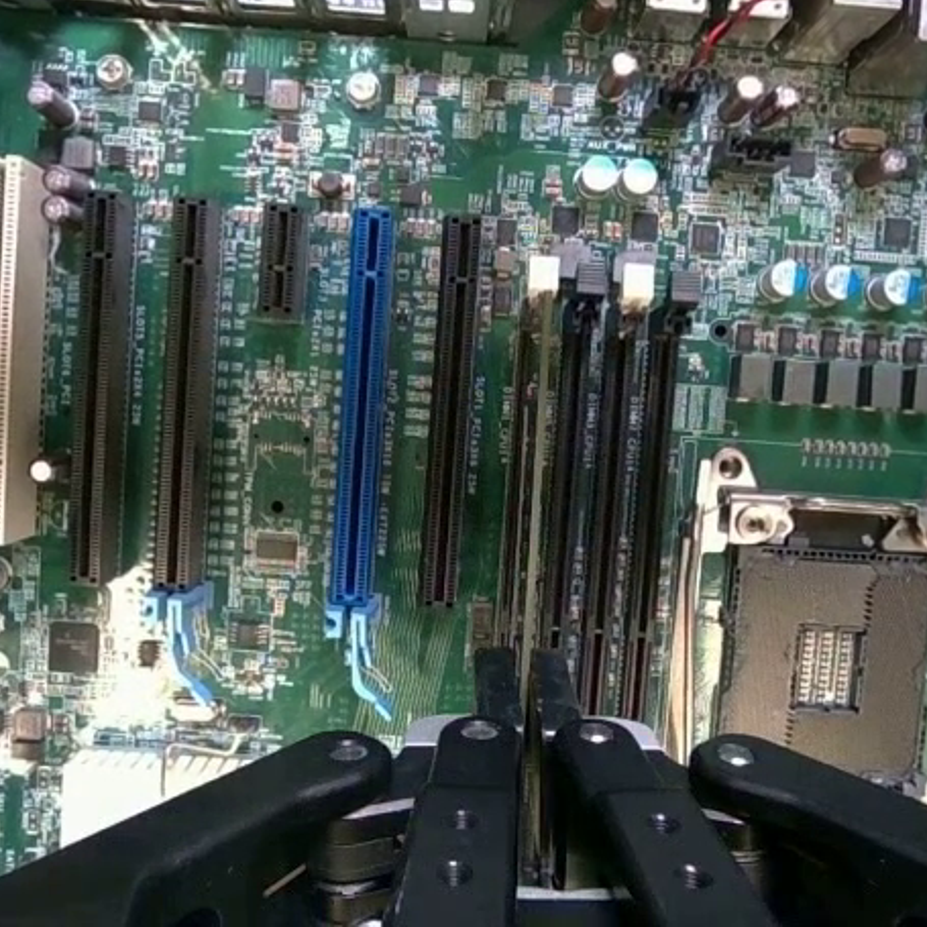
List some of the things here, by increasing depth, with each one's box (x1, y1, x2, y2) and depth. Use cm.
1. white plastic connector: [528, 255, 560, 297], 17.0 cm
2. white plastic connector: [59, 748, 240, 848], 18.7 cm

